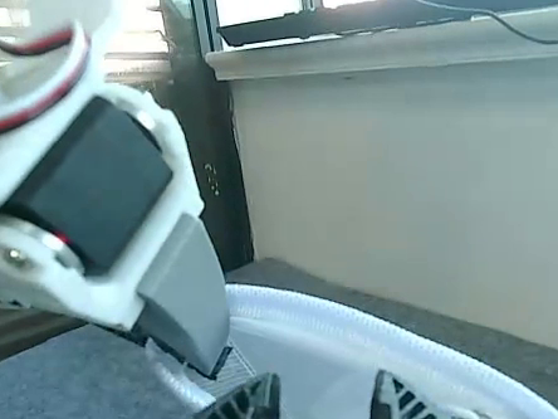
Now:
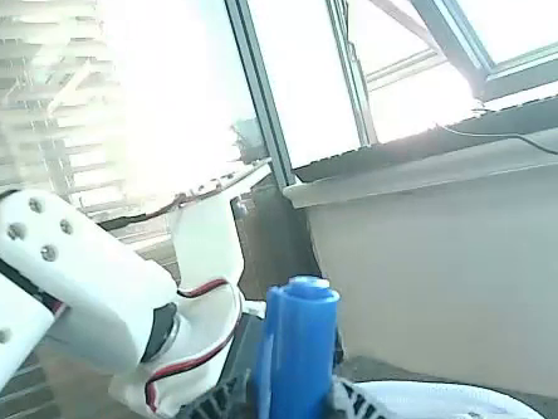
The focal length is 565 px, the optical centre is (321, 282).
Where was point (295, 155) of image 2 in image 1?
[226, 15]
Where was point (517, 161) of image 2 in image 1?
[483, 47]
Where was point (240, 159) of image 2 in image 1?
[158, 5]
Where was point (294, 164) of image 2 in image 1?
[223, 23]
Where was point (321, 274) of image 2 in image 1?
[239, 164]
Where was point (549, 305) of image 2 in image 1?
[483, 224]
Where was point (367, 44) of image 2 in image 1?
out of view
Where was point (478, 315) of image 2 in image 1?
[405, 227]
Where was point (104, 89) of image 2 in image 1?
out of view
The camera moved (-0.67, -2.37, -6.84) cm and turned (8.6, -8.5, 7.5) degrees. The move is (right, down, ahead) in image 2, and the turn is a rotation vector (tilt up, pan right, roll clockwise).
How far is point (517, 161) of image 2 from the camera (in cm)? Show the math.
In image 1: (483, 47)
Lens distortion: small
Without the rotation = (483, 47) rotated by (-8.6, 8.5, -7.5) degrees = (540, 108)
Parallax in y = 108 - 161 = -53 px
Pixels from centre = 108 - 282 = -174 px
Depth = (focal length · move down - pixels from centre · move ahead) / parallax = (565 · (-2.37) - (-174) · (-6.84)) / (-53) = (-1339.05 - 1190.16) / (-53) = -2529.21 / (-53) = 47.7 cm
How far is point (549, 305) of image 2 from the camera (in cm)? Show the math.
In image 1: (483, 224)
Lens distortion: small
Without the rotation = (483, 224) rotated by (-8.6, 8.5, -7.5) degrees = (573, 281)
Parallax in x = 573 - 549 = 24 px
Pixels from centre = 573 - 321 = 252 px
Depth = (focal length · move right - pixels from centre · move ahead) / parallax = (565 · (-0.67) - 252 · (-6.84)) / 24 = (-378.55 - (-1723.68)) / 24 = 1345.13 / 24 = 56.0 cm
